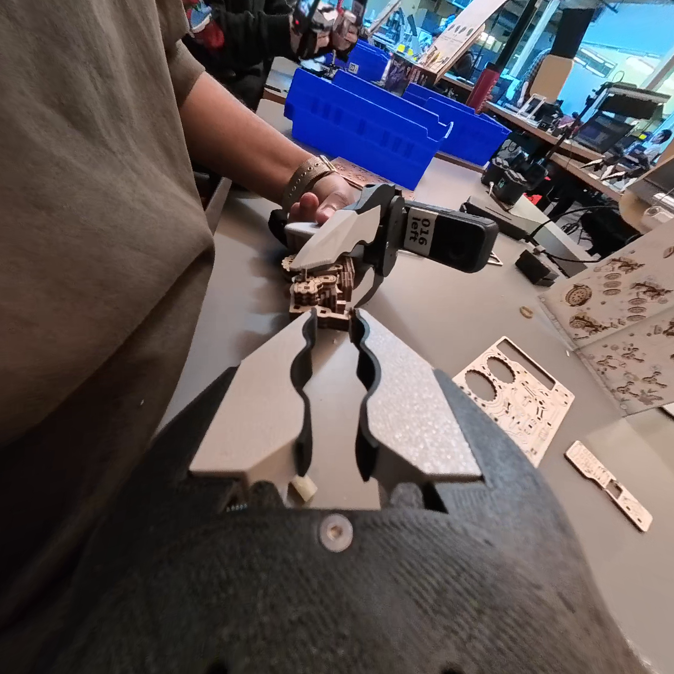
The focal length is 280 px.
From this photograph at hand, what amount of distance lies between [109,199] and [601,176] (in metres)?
2.410

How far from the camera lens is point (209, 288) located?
9.71 inches

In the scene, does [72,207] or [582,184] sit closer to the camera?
[72,207]

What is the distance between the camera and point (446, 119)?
0.794 m

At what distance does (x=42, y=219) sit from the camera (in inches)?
3.97

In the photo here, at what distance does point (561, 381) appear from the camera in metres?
0.309

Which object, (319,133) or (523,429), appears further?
(319,133)

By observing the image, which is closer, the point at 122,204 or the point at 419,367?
the point at 419,367

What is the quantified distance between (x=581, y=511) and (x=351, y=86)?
2.676ft

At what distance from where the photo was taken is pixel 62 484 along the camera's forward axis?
0.124 metres

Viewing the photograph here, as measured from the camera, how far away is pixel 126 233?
133 mm

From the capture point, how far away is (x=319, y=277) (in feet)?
0.564

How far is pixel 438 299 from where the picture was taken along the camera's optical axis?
0.344m

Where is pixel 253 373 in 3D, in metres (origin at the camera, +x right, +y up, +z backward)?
(-0.027, -0.012, -0.091)

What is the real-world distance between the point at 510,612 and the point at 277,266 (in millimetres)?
290

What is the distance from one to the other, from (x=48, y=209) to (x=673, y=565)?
0.423 meters

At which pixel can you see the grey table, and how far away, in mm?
[438, 310], 329 mm

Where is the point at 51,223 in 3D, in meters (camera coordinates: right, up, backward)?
(-0.104, 0.042, -0.104)
